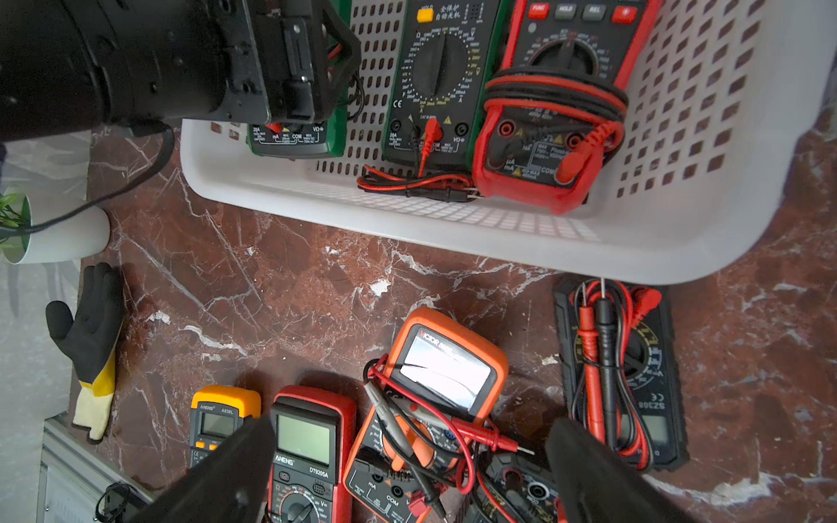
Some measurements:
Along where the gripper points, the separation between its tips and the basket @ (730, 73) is 9.0 cm.
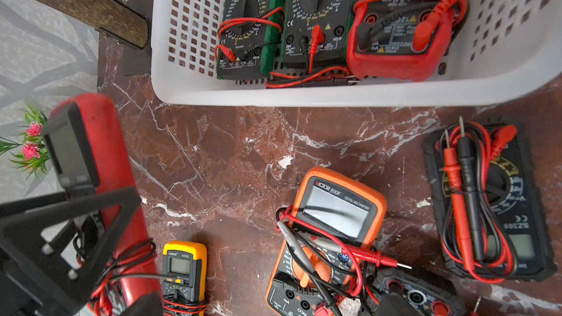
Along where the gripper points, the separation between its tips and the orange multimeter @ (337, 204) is 12.4 cm.
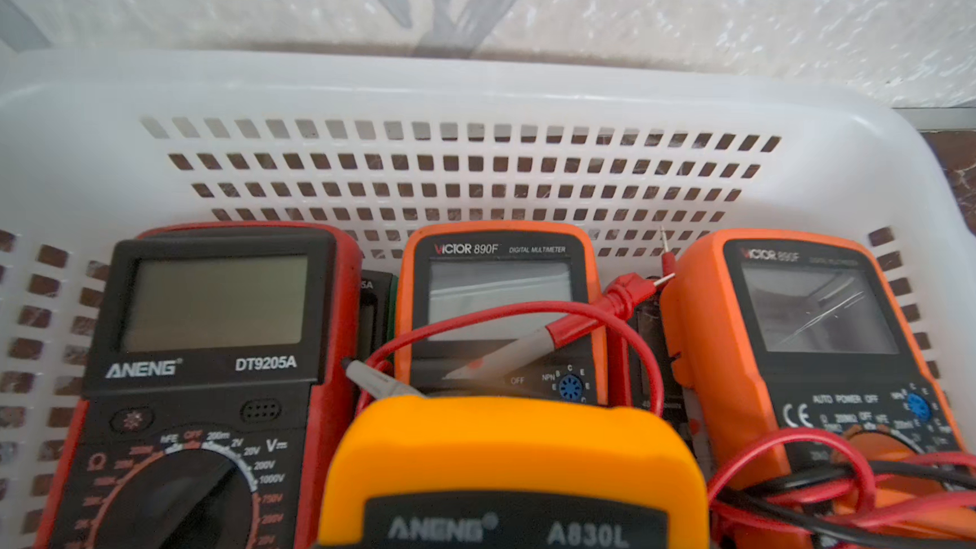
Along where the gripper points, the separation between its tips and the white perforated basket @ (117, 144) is 8.3 cm.
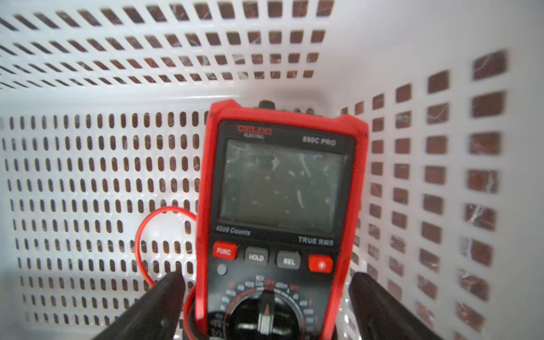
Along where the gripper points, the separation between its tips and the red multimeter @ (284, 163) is 2.2 cm.
